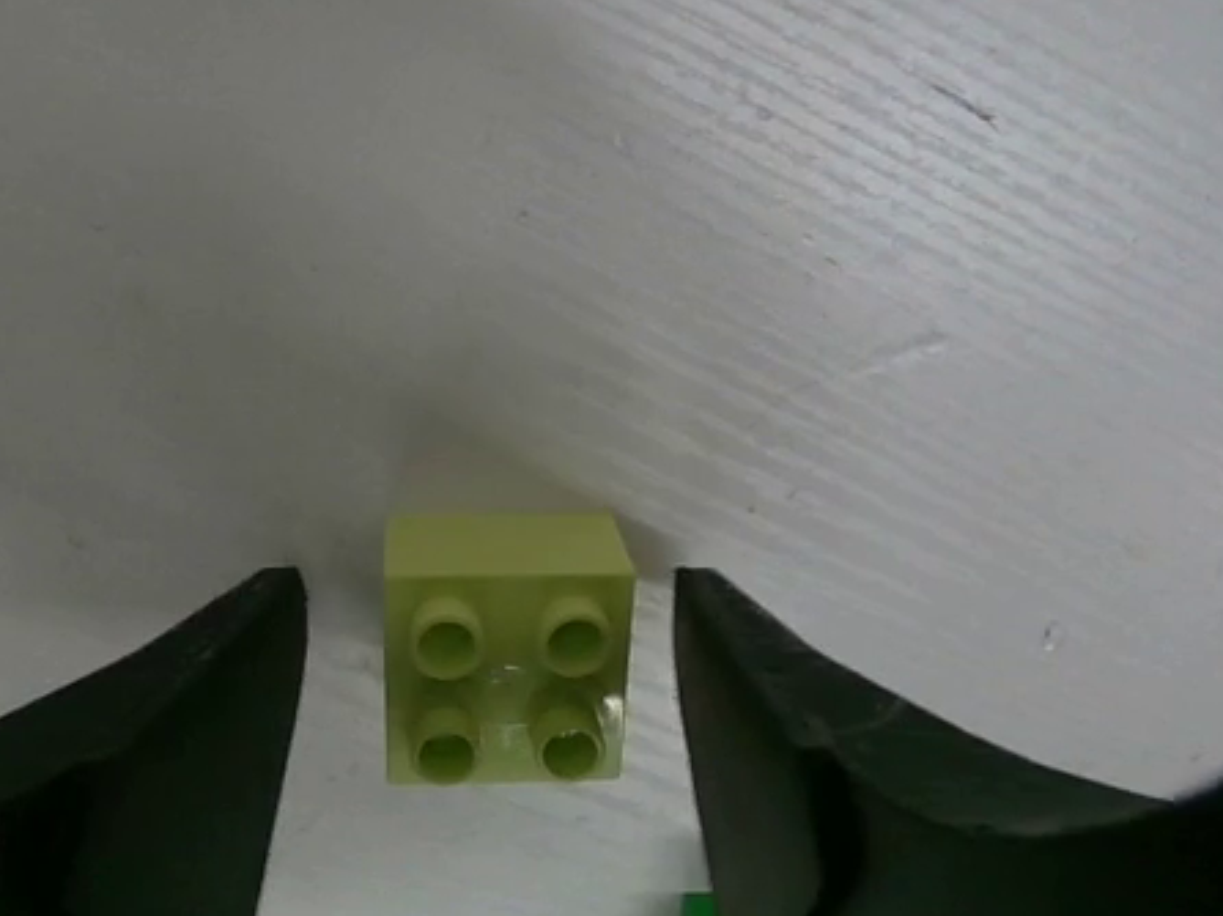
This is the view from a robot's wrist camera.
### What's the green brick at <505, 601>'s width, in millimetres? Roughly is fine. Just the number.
31

